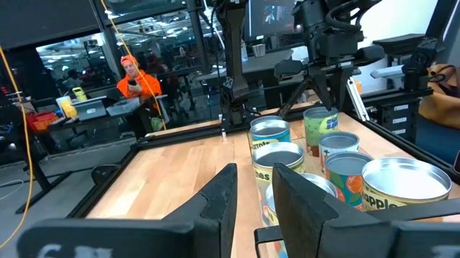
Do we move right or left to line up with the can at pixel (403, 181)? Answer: right
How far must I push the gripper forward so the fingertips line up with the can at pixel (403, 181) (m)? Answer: roughly 0.088 meters
